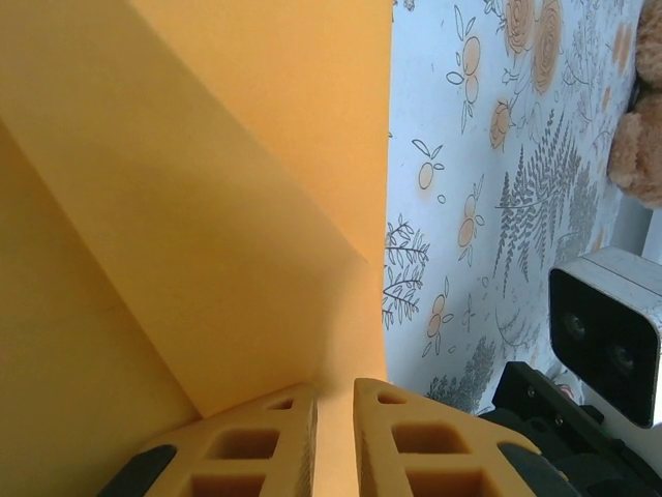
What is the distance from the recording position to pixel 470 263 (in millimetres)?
164

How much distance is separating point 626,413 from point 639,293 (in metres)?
0.044

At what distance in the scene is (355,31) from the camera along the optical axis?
0.083m

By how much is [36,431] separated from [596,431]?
0.571 ft

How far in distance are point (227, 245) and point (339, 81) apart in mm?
41

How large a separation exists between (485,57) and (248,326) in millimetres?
118

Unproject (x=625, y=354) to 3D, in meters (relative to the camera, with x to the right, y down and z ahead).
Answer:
(0.091, 0.032, 0.123)

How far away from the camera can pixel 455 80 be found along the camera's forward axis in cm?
12.3

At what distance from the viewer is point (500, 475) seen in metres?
0.055

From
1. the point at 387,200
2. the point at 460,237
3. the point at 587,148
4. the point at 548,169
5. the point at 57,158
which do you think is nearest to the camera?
the point at 57,158

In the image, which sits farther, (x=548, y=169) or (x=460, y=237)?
(x=548, y=169)

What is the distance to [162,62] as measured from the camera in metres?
0.057

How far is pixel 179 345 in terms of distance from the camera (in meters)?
0.068

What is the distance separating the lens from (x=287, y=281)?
3.24 inches

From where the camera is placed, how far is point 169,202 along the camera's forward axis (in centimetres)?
6.1

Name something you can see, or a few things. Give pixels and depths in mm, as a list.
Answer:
- paper [207,207]: 66 mm

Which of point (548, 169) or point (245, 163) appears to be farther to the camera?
point (548, 169)

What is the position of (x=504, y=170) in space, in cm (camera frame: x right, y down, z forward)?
(7.5, -3.3, 17.2)
